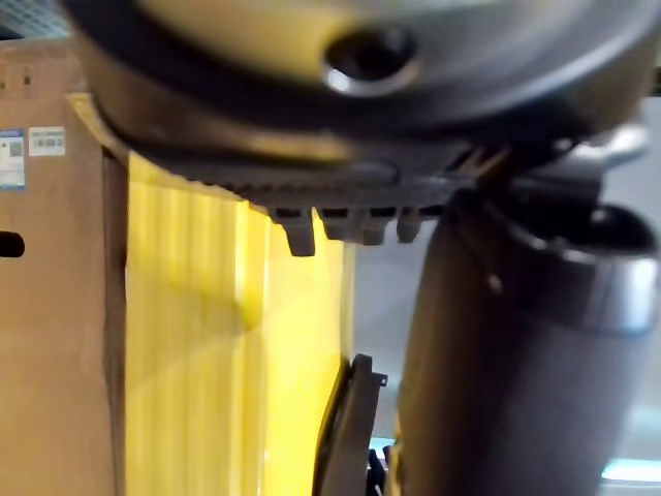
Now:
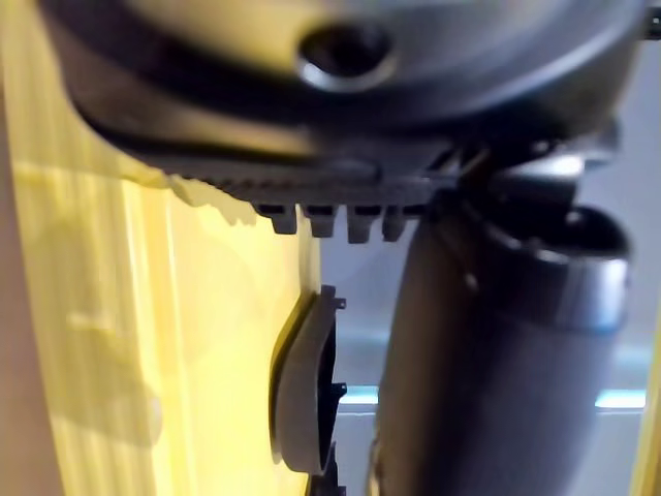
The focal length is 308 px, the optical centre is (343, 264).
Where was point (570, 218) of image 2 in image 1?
on the gripper
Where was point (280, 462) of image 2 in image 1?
out of view
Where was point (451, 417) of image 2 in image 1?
on the gripper
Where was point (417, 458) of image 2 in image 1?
on the gripper
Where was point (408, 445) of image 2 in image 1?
on the gripper
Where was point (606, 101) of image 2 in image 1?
on the gripper
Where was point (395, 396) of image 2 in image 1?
on the gripper
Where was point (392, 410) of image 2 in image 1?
on the gripper
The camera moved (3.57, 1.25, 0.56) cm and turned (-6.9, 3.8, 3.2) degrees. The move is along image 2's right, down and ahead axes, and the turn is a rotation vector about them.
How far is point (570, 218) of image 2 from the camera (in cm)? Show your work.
Match in image 1: it moves with the camera, so can't triangulate
Depth by eye: about 5.3 cm
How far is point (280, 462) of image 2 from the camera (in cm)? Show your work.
Match in image 1: out of view, so can't triangulate
Depth by eye: about 30.9 cm
